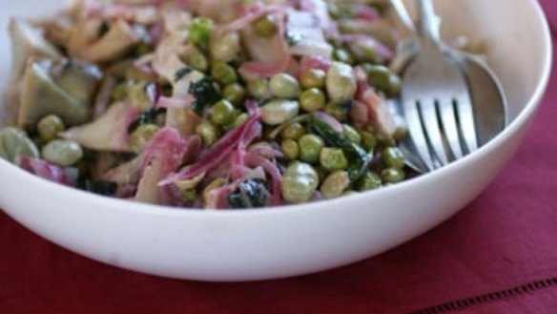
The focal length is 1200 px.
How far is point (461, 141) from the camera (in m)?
0.44
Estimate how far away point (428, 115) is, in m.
0.46
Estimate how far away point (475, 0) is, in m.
0.50
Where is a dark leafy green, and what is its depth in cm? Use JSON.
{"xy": [346, 146], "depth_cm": 43.2}
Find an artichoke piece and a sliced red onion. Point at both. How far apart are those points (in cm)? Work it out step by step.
Artichoke piece: pixel (58, 92), depth ≈ 46.2 cm
Sliced red onion: pixel (213, 155), depth ≈ 42.6 cm
Offset in the image plane ≈ 6.6 cm
Depth offset = 46.2 − 42.6 = 3.6 cm
Total distance = √(offset in the image plane² + depth offset²) = √(6.6² + 3.6²) = 7.5 cm
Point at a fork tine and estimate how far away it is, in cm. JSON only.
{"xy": [418, 133], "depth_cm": 45.0}
